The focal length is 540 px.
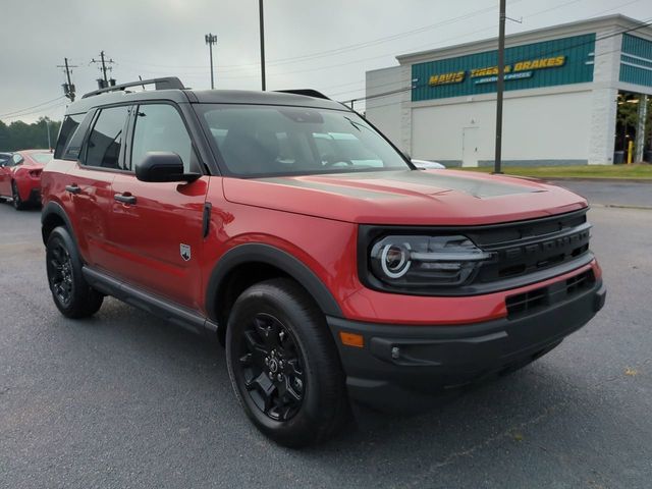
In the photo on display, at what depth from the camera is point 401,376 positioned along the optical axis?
218cm

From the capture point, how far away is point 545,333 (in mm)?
2381

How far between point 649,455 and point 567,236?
3.64 feet

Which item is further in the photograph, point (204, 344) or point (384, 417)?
point (204, 344)

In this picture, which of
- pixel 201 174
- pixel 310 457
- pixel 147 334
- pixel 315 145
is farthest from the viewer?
pixel 147 334

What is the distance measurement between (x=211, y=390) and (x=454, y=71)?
35.8 metres

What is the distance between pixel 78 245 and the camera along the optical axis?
14.7ft

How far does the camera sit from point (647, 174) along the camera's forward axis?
20.9 metres

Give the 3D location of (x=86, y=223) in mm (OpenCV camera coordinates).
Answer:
(-1904, -166, 4297)

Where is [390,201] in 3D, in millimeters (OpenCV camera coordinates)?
(277, -186, 2320)

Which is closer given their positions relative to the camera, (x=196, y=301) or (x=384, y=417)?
(x=384, y=417)

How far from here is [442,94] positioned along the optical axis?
121 ft

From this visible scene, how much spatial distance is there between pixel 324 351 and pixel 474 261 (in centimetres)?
75

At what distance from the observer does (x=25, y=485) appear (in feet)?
8.02

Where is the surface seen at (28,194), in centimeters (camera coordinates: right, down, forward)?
(-744, -126, 1352)

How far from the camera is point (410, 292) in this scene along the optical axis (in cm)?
219

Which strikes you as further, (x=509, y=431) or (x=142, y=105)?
(x=142, y=105)

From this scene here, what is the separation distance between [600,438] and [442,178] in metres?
1.59

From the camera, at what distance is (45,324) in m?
4.74

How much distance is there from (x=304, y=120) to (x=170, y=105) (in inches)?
35.4

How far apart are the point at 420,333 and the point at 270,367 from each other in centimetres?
92

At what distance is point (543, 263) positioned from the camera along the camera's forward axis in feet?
8.29

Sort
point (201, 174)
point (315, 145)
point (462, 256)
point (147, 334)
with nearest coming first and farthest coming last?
point (462, 256) → point (201, 174) → point (315, 145) → point (147, 334)
